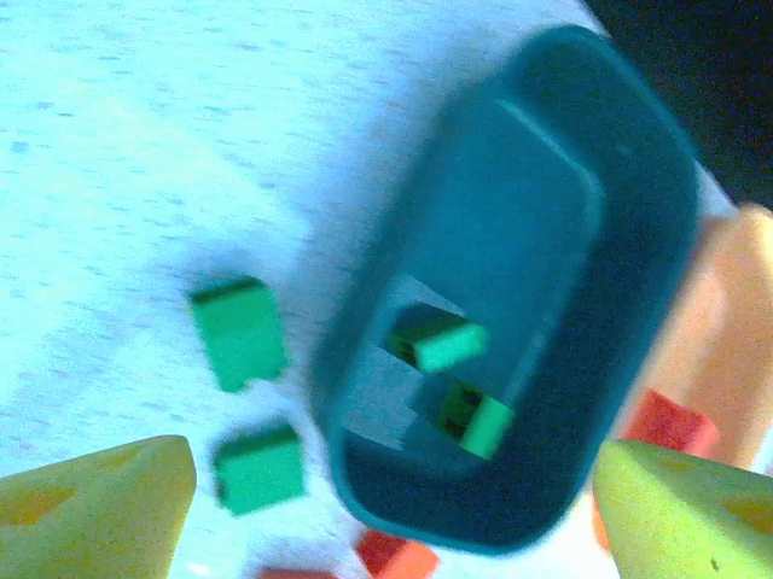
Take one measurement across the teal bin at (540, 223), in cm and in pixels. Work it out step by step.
True size ≈ 24.0 cm
Edge pixels: (393, 532), (629, 66)
Apparent size = √((629 - 393)² + (532 - 66)²) = 522 px
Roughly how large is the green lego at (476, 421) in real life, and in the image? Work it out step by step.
True size ≈ 3.9 cm
Edge pixels: (443, 403), (502, 436)
Apparent size = √((502 - 443)² + (436 - 403)²) = 68 px
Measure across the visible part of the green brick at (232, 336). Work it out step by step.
True size ≈ 3.0 cm
Edge pixels: (206, 345), (278, 322)
Apparent size = √((278 - 206)² + (345 - 322)²) = 76 px
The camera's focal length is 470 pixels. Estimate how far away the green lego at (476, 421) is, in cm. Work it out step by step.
Depth = focal length × true size / apparent size = 470 × 3.9 / 68 = 27.0 cm
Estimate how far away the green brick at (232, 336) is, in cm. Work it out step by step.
Depth = focal length × true size / apparent size = 470 × 3.0 / 76 = 18.6 cm
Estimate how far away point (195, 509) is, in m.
0.230
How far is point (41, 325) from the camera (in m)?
0.191
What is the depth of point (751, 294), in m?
0.367
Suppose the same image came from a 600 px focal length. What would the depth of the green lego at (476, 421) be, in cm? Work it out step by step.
Depth = focal length × true size / apparent size = 600 × 3.9 / 68 = 34.4 cm
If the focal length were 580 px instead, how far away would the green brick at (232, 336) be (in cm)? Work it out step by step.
Depth = focal length × true size / apparent size = 580 × 3.0 / 76 = 22.9 cm
